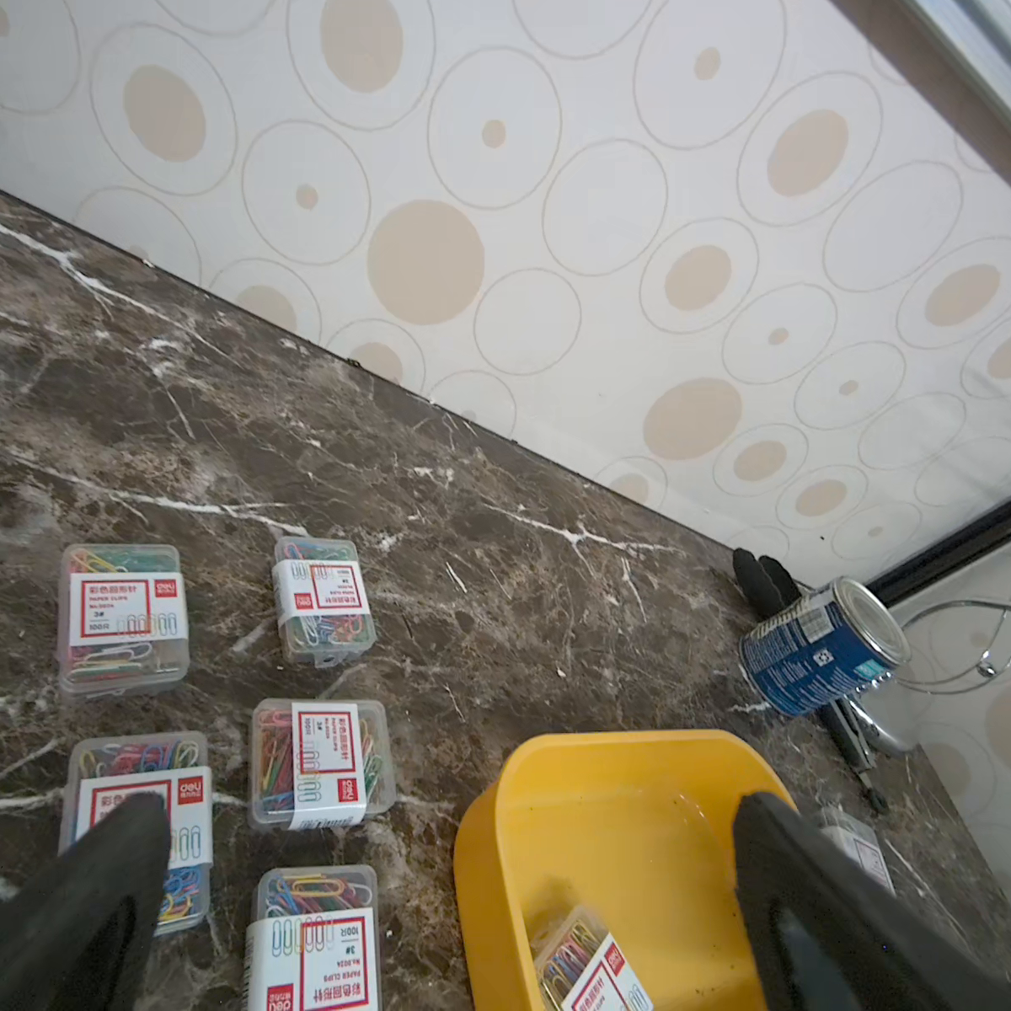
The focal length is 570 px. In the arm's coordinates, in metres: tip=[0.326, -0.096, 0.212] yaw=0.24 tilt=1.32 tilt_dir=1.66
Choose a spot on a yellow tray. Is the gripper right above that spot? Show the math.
Yellow tray: at (601, 823)
Where the gripper would land: (176, 998)
Gap right in the image: about 0.230 m
Gap up in the image: about 0.094 m
Image right, in the arm's axes = (cos(yaw), sin(yaw)) = (cos(0.24), sin(0.24)) = (0.971, 0.238)
Image up, in the arm's axes = (-sin(yaw), cos(yaw)) = (-0.238, 0.971)
Move = gap right * image right + gap up * image up = 0.230 * (0.971, 0.238) + 0.094 * (-0.238, 0.971) = (0.201, 0.146) m
Target = tip + move = (0.326, -0.096) + (0.201, 0.146) = (0.527, 0.050) m
Length of the move = sqrt(0.201^2 + 0.146^2) = 0.248 m
Lined up (within 0.02 m)? 0.248 >= 0.02, so no
